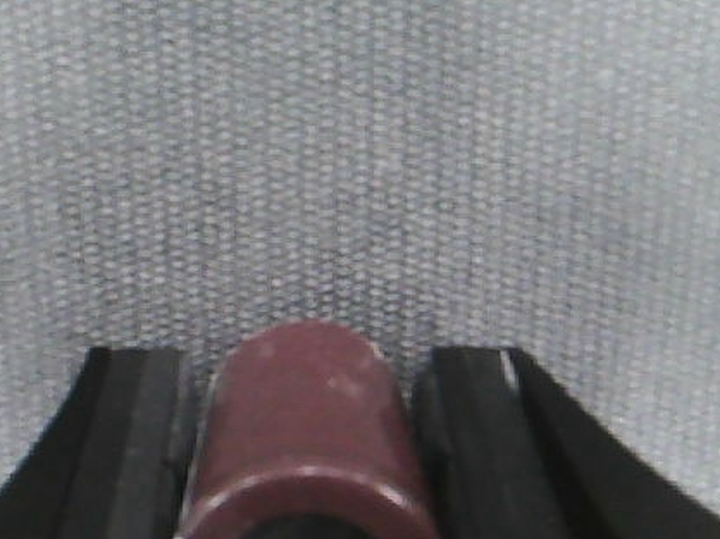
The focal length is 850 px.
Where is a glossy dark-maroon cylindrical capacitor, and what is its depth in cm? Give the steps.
Pixel: (307, 522)
Endpoints: (193, 470), (421, 470)
Size in pixels = 421 - 193 = 228 px
Actual size: about 2.4 cm
Depth = focal length * actual size / size in pixels = 850 * 2.4 / 228 = 8.9 cm
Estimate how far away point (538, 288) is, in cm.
13.0
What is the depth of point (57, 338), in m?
0.130
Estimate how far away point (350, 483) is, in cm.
8.4
